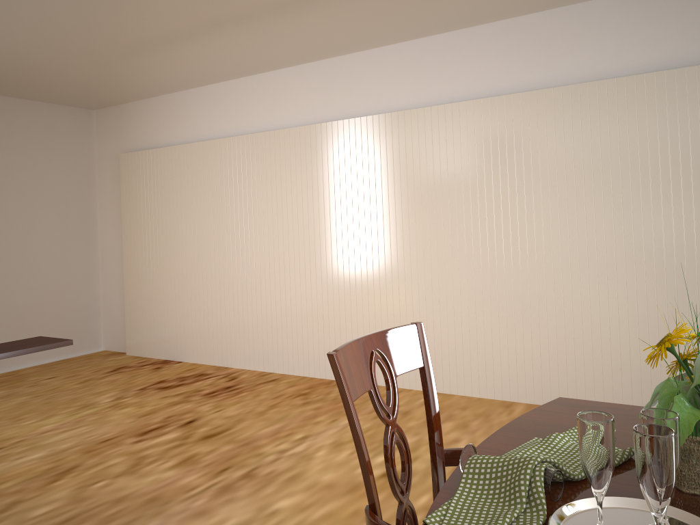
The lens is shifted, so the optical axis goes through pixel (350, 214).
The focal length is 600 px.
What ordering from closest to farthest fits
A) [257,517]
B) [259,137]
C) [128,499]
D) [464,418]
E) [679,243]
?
[257,517] → [128,499] → [679,243] → [464,418] → [259,137]

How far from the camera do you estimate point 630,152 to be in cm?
346

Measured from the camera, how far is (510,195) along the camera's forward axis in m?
3.83

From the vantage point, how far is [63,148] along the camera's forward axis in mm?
5896

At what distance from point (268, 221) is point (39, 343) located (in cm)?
292

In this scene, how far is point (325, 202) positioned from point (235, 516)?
8.29ft

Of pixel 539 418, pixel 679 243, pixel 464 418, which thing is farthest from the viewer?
pixel 464 418

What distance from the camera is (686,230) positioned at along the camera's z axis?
3313 mm

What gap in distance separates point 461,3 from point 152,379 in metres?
3.62

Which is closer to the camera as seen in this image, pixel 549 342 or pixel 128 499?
pixel 128 499

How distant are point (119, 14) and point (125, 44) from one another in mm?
575

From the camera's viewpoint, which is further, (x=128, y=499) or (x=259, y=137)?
(x=259, y=137)

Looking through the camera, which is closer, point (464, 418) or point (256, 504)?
point (256, 504)

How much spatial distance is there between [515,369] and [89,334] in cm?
428

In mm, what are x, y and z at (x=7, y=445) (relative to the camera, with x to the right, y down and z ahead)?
(-1930, 1304, 3409)

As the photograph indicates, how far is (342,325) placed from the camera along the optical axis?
451cm

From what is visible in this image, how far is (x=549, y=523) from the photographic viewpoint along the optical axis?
0.75 m

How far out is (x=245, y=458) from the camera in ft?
10.1

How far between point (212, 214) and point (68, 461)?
8.11ft

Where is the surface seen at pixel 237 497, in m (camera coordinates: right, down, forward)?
(-0.49, 1.23, 2.62)

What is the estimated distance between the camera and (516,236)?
12.5 ft

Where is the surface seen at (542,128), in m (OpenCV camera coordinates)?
(1.19, -0.53, 3.72)

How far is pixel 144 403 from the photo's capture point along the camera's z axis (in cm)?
413
